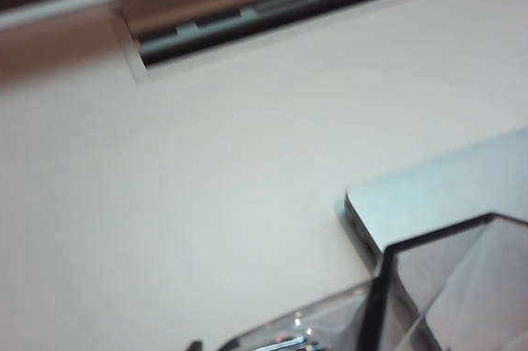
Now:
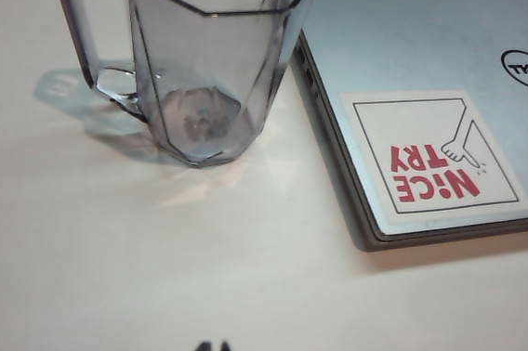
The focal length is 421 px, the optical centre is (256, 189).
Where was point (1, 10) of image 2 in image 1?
[77, 340]
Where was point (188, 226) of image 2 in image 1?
out of view
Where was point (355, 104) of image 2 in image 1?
out of view
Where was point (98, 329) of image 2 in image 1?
out of view
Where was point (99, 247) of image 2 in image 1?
out of view
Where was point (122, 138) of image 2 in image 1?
out of view
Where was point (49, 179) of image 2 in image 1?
out of view
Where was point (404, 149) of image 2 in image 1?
out of view
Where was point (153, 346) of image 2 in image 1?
out of view
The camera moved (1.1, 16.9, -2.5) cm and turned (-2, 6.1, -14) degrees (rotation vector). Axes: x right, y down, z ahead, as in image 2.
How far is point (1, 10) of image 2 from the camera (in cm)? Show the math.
In image 1: (77, 340)
Lens distortion: small
Without the rotation = (77, 340) rotated by (2, -6.1, 14) degrees = (-8, 277)
Parallax in y = 277 - 10 = 267 px
Pixels from centre = 277 - 189 = 88 px
Depth = (focal length * move down - pixels from centre * move ahead) / parallax = (421 * 16.9 - 88 * (-2.5)) / 267 = (7114.9 - (-220)) / 267 = 7334.9 / 267 = 27.5 cm
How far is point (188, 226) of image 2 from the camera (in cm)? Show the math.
In image 1: out of view, so can't triangulate
Depth by eye: about 21.6 cm
